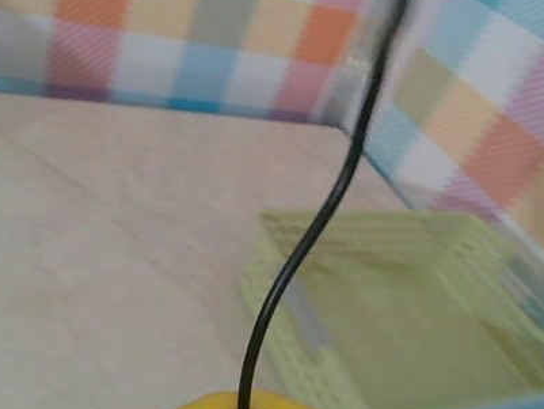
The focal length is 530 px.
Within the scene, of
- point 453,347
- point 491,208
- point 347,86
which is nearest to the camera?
point 453,347

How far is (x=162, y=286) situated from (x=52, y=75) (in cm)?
37.9

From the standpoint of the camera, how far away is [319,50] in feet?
2.760

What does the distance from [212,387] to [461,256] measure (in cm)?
34.2

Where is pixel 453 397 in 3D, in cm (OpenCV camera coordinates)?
(16.3, 17.3, 48.3)

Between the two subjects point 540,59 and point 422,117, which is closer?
point 540,59

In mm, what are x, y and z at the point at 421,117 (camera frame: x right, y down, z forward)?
(210, -123, 775)

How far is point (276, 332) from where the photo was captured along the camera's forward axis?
43.7cm

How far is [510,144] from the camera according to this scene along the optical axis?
0.657 metres

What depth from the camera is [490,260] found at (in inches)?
23.01

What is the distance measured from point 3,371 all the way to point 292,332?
0.685ft

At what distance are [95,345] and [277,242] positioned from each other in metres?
0.184

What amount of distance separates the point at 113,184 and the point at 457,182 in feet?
1.453

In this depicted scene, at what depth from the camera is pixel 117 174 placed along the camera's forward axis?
0.566 meters

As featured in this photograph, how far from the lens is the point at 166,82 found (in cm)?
76.2

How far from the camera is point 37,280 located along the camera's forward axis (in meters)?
0.420

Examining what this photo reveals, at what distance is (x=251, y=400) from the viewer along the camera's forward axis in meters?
0.085

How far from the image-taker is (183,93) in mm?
786

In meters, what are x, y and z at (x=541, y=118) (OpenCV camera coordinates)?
(0.305, -0.096, 0.626)

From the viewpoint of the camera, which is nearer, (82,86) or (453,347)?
(453,347)

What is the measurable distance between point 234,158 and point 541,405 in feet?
1.406

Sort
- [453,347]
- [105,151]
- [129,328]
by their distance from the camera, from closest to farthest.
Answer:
[129,328]
[453,347]
[105,151]
